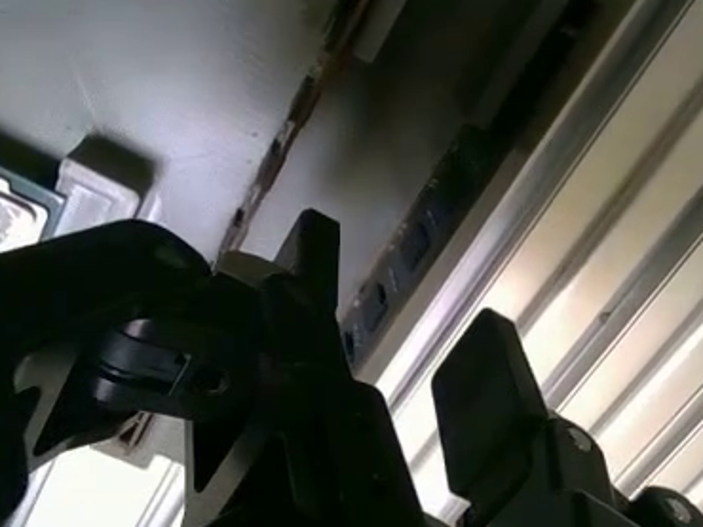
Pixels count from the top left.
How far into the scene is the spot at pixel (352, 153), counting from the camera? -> 169 millimetres
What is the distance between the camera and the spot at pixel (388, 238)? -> 178 millimetres
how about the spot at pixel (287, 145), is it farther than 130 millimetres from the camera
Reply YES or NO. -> YES
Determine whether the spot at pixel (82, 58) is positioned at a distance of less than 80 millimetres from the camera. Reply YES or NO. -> NO
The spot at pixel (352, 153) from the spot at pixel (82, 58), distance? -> 60 millimetres
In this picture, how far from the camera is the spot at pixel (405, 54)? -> 161 millimetres
